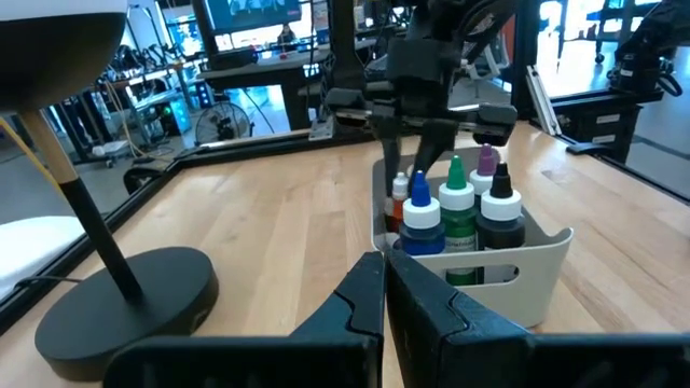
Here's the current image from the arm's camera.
Q: Where along the depth axis is point (92,368), counting from the camera?
A: 0.277m
Q: Work out whether point (101,158) or point (654,138) is the more distant one.
A: Point (101,158)
Q: Quick check: how far is point (654,138) from point (246,271)?
A: 3.747m
